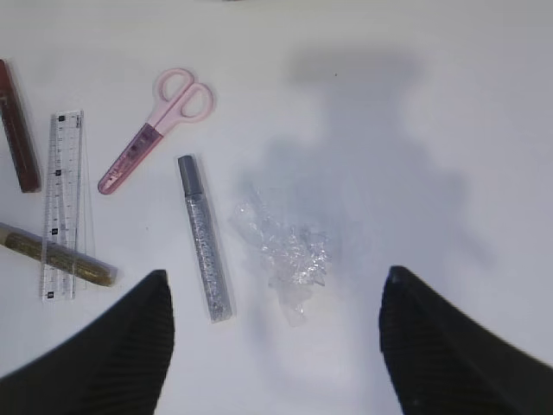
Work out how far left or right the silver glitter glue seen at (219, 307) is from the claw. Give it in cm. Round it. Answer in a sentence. Measured sideways from the fingers, the position of the silver glitter glue seen at (219, 307) is 4 cm left.
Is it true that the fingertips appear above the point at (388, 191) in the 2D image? No.
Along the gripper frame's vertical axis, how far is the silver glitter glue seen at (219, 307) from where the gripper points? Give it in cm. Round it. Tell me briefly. Move the gripper 14 cm down.
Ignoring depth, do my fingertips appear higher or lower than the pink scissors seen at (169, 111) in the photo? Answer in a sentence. The fingertips are lower in the photo.
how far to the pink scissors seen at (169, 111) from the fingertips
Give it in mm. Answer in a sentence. The pink scissors seen at (169, 111) lies roughly 261 mm from the fingertips.
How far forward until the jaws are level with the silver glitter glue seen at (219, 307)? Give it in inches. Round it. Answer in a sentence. The remaining forward travel before the fingers are even with the silver glitter glue seen at (219, 307) is 6 in.
